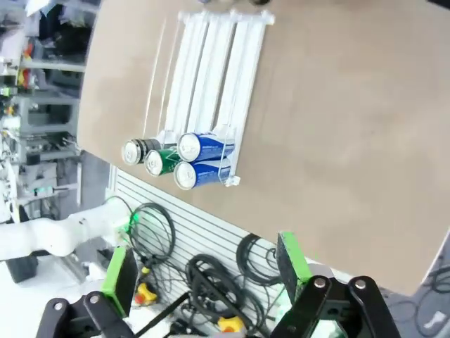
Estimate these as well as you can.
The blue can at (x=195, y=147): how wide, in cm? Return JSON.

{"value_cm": 4.8}

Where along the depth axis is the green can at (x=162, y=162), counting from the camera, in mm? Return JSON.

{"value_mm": 487}

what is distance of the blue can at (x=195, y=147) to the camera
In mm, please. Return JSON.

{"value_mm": 442}

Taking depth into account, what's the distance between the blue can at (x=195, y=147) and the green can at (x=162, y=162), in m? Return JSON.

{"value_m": 0.088}

